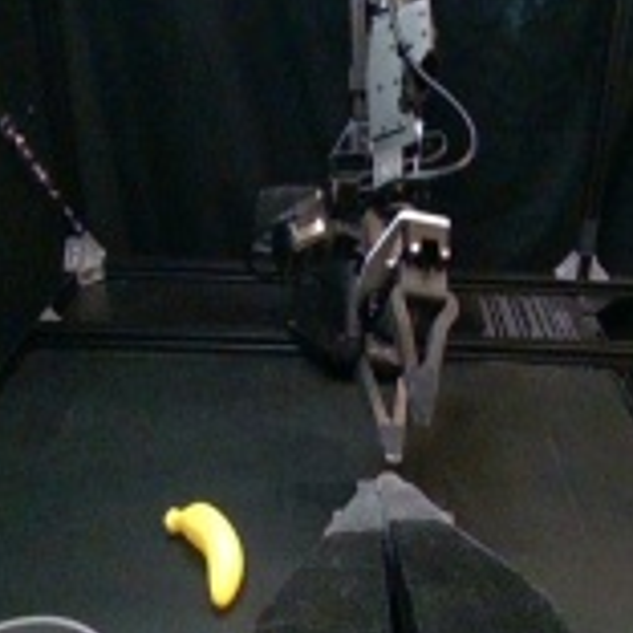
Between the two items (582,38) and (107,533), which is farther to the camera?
(582,38)

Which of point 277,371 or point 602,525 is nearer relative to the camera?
point 602,525

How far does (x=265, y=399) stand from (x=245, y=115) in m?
0.389

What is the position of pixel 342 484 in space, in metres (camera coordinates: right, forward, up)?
(0.024, 0.574, -0.115)

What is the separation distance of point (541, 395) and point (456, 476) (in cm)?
15.8

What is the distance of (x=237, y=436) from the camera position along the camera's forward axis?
2.105ft

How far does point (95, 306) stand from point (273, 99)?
0.339 metres

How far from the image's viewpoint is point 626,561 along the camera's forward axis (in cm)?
50.0

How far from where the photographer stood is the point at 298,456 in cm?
61.0

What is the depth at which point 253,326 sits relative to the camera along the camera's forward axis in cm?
82.1

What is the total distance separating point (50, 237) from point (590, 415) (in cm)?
72.4

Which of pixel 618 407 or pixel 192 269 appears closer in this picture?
pixel 618 407

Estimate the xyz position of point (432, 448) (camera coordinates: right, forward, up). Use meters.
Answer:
(0.118, 0.636, -0.101)

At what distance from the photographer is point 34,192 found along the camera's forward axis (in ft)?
2.847

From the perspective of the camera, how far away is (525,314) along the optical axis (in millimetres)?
846

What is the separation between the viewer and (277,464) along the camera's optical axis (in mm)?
603

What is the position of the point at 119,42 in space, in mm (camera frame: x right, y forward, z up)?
(-280, 943, 292)

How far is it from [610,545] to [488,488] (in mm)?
113

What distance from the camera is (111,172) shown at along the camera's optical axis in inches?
39.05

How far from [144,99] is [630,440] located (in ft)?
2.442

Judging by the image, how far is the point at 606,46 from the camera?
87.0cm
